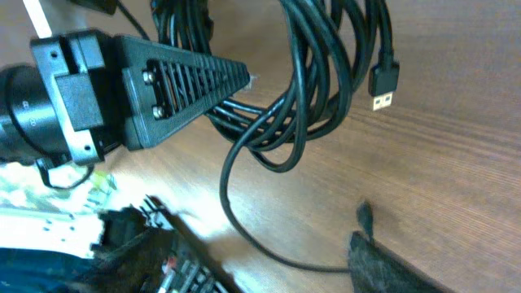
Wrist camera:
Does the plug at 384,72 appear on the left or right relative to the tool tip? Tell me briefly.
It's right for the plug at 384,72.
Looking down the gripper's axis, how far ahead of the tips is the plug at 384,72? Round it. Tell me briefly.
Approx. 0.09 m.
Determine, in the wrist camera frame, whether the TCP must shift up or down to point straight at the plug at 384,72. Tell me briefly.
Up, in the image.
